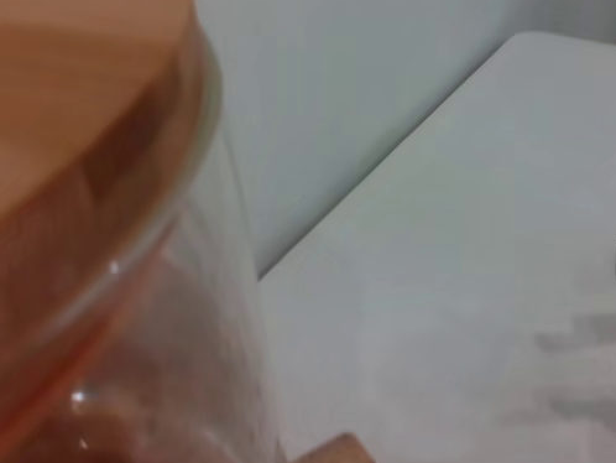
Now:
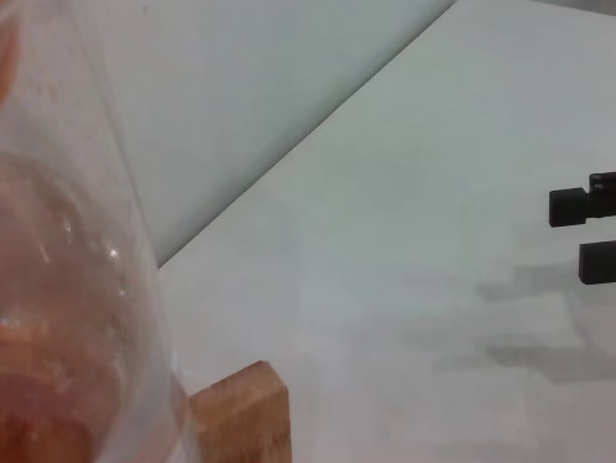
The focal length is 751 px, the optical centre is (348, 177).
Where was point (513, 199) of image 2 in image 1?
[572, 245]
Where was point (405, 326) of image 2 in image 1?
[466, 376]
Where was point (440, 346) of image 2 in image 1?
[504, 398]
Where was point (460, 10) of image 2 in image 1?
[509, 49]
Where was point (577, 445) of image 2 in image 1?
out of view
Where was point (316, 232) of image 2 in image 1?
[372, 277]
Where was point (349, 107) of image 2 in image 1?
[401, 148]
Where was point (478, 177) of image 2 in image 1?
[534, 222]
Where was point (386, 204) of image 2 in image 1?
[442, 249]
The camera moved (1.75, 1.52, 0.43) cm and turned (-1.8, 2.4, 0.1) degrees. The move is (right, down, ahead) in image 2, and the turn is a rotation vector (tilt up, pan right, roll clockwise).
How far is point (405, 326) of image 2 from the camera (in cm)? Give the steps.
Match in image 1: (466, 376)
Lens distortion: small
With the camera's turn undone = (466, 376) rotated by (1.8, -2.4, -0.1) degrees = (433, 350)
Parallax in x = 433 − 405 = 28 px
Pixels from centre = 433 − 348 = 85 px
Depth = (focal length × move right − pixels from centre × move ahead) ÷ parallax = (751 × 1.75 − 85 × 0.43) ÷ 28 = (1314.25 − 36.55) ÷ 28 = 1277.7 ÷ 28 = 45.6 cm
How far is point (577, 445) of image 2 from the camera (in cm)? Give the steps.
Match in image 1: out of view, so can't triangulate
Depth by eye ≈ 39.5 cm
